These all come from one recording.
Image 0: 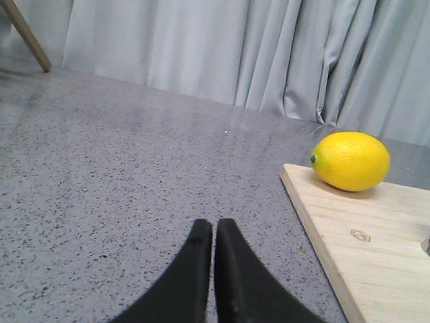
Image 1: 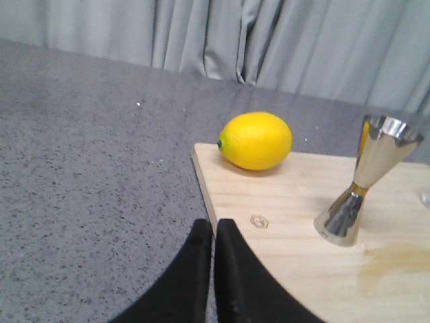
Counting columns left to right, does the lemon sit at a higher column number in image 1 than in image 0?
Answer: no
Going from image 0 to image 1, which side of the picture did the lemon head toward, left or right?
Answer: left
